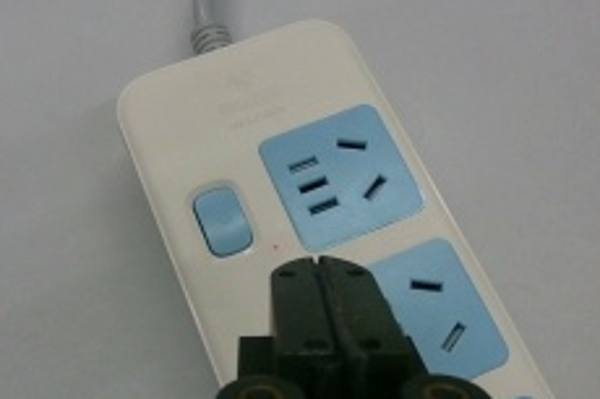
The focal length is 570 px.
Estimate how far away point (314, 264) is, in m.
0.108
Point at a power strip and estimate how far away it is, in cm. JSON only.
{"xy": [330, 215], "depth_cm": 14.5}
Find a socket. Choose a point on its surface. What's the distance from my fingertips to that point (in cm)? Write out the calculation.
Where the fingertips would meet: at (319, 303), depth ≈ 11.4 cm
Socket: at (343, 178), depth ≈ 14.8 cm
Ahead = object depth - fingertip depth = 14.8 - 11.4 = 3.4 cm
Right of the fingertips ≈ 0.9 cm
Down from the fingertips ≈ -3.0 cm
Total distance = √(ahead² + right² + down²) = √(3.4² + 0.9² + (-3.0)²) = 4.6 cm
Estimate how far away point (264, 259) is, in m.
0.141
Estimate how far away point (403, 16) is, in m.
0.202
